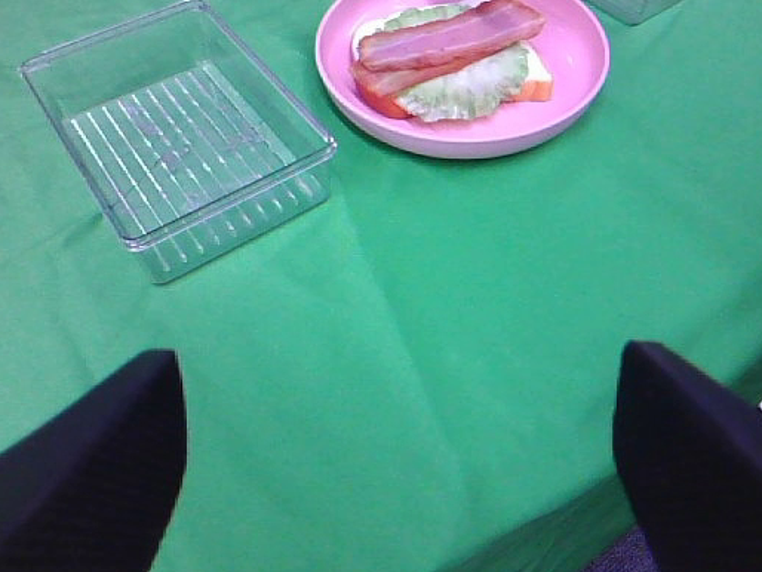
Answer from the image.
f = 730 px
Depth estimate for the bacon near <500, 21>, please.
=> Approximately 0.531 metres.
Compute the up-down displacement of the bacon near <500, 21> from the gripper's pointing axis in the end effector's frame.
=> 0.008 metres up.
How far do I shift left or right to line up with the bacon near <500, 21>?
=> 0.081 metres right.
